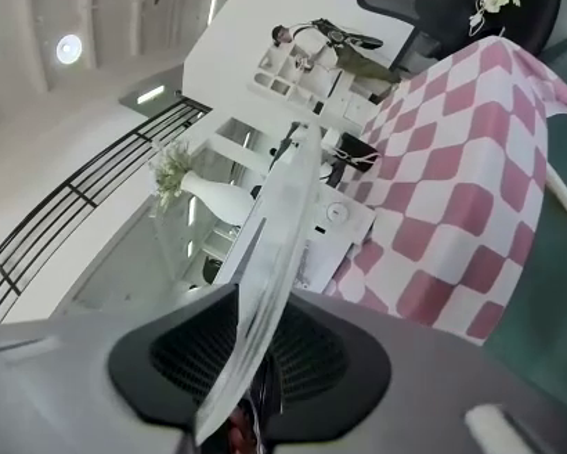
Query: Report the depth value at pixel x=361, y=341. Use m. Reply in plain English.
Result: Close to 0.068 metres.
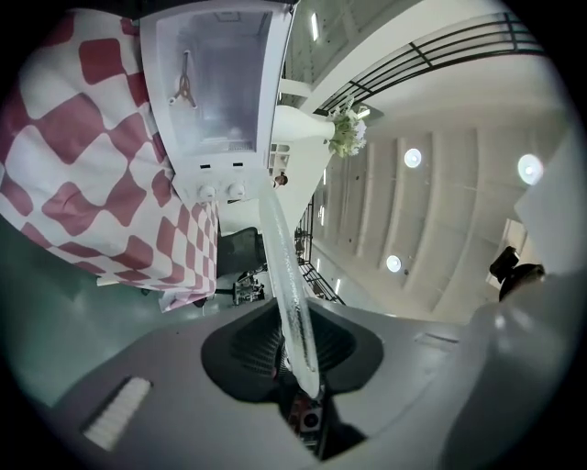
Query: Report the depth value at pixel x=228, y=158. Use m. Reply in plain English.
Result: Close to 0.284 metres.
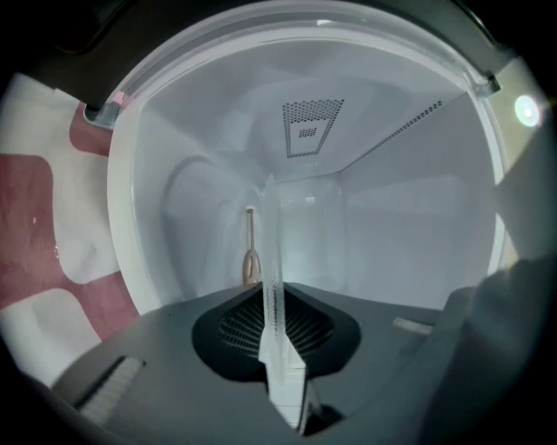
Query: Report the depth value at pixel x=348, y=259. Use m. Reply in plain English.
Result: Close to 0.269 metres.
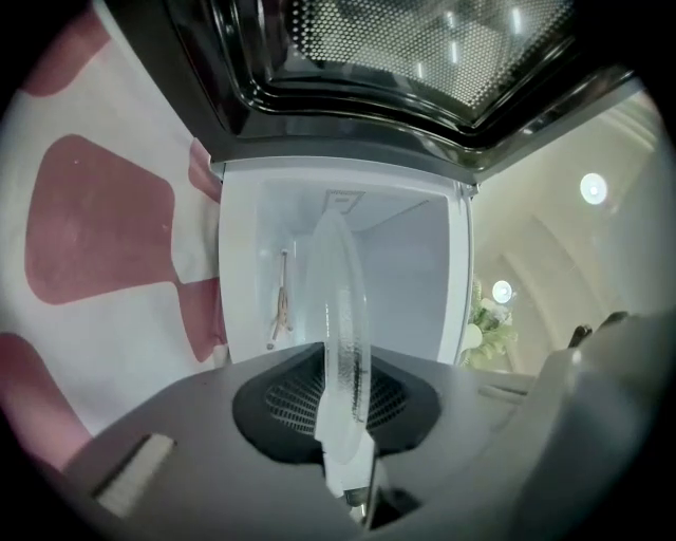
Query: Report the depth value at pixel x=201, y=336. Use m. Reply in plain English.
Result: Close to 0.094 metres.
